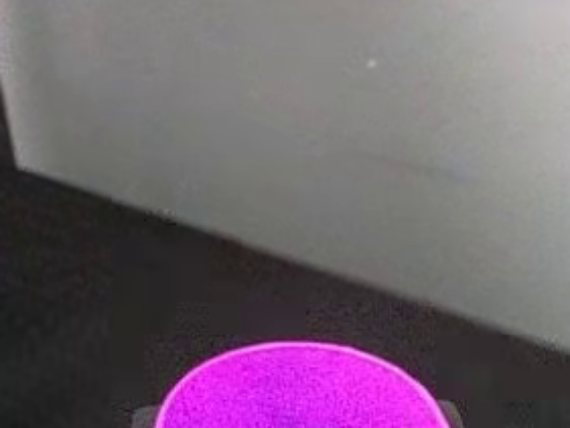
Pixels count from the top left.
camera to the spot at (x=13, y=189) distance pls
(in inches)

Looks like 21.3 inches.

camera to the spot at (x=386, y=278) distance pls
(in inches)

Looks like 32.2 inches.

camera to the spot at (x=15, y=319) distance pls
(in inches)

Looks like 16.4 inches.

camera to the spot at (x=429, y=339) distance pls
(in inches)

Looks like 16.6 inches.

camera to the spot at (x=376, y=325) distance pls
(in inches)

Looks like 16.9 inches.

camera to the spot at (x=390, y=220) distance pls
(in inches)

Looks like 31.1 inches.

